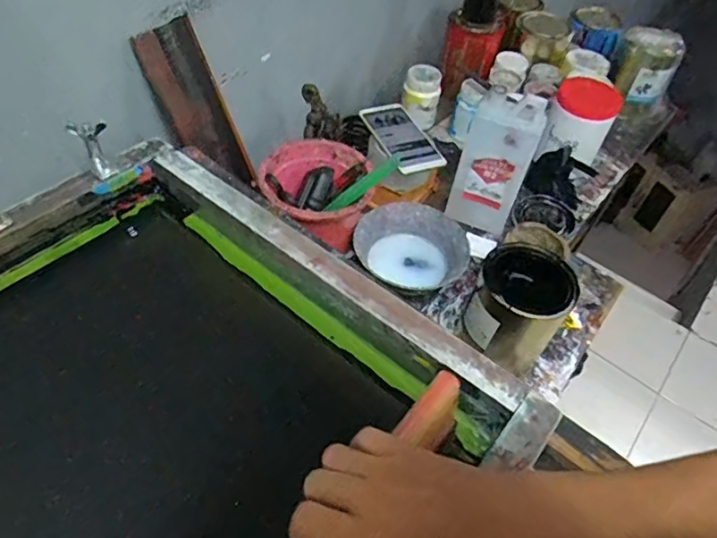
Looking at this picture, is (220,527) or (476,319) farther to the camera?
(476,319)

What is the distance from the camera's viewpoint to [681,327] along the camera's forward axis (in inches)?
72.91

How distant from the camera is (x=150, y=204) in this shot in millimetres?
605

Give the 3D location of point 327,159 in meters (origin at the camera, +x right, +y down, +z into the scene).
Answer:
(-0.044, -0.156, 0.779)

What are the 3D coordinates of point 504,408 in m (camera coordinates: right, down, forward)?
(0.117, 0.112, 0.440)

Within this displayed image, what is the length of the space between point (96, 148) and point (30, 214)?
101 millimetres

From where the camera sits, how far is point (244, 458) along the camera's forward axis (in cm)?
45.0

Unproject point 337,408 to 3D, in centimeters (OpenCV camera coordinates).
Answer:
(-1.8, 12.2, 47.9)

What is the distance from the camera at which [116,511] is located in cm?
40.4

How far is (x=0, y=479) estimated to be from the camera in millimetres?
405

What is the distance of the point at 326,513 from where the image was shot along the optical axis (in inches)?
11.96

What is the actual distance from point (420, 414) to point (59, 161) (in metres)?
0.560

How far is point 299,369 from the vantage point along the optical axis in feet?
1.632

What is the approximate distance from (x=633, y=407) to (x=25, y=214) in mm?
1673

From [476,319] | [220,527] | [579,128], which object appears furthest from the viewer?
[579,128]

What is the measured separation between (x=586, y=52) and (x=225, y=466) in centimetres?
99.8

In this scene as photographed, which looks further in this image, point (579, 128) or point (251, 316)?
point (579, 128)

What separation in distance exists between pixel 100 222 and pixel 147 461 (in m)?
0.269

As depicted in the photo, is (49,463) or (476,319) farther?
(476,319)

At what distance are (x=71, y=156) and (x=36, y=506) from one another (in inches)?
17.76

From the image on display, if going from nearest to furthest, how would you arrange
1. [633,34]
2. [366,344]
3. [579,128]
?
[366,344], [579,128], [633,34]

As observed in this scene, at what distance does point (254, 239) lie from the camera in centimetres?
54.7

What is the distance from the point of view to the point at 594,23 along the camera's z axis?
3.652ft
